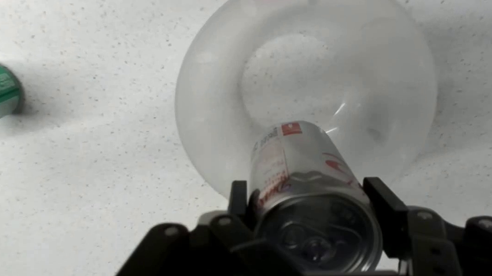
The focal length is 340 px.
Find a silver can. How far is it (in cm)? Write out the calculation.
Position in the image: (317, 222)
Edges: (252, 207), (362, 191)
Size in the image = √((362 - 252)² + (207 - 191)²) = 111 px
Physical size ≈ 4.7 cm
Distance from the camera = focal length · physical size / size in the image = 340 · 4.7 / 111 = 14.4 cm
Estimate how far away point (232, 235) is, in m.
0.109
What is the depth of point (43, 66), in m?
0.342
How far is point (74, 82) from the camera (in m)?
0.348
